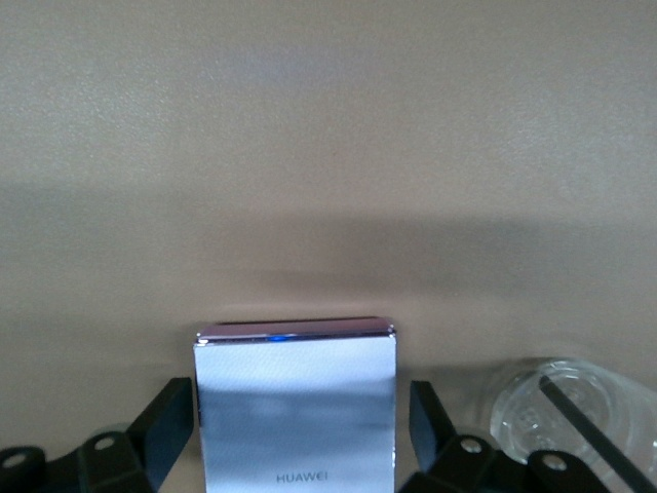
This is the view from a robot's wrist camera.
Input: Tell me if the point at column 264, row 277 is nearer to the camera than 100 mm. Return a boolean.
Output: False
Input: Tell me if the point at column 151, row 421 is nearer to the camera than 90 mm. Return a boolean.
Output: False
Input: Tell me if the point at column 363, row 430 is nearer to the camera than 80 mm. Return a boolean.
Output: False
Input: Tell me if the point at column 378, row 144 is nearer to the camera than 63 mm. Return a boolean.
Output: False
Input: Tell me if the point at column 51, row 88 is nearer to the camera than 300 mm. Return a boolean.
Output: True
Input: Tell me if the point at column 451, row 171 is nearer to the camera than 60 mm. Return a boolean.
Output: False
